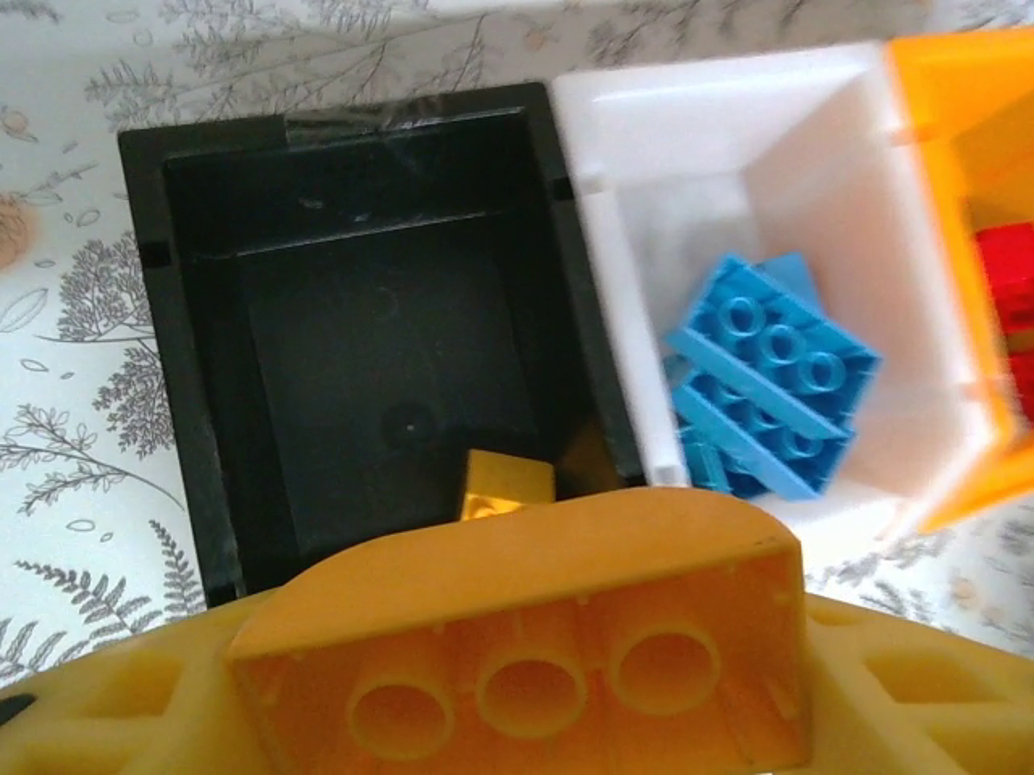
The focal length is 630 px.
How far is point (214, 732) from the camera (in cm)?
6.4
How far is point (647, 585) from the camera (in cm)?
7.1
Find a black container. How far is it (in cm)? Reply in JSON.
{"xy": [375, 305], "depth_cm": 24.6}
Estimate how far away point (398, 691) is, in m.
0.077
